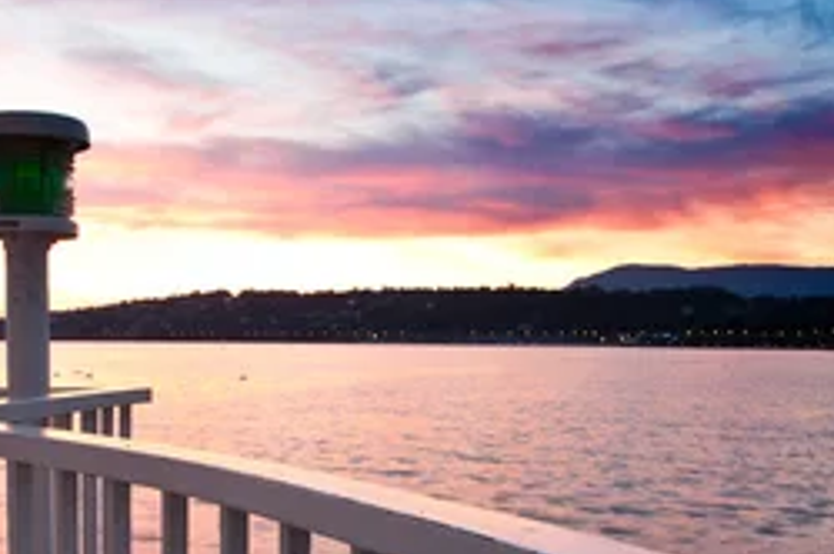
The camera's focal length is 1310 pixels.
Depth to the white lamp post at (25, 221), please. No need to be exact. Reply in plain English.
The distance from the camera to the white lamp post at (25, 221) comes out to 3.2 m.

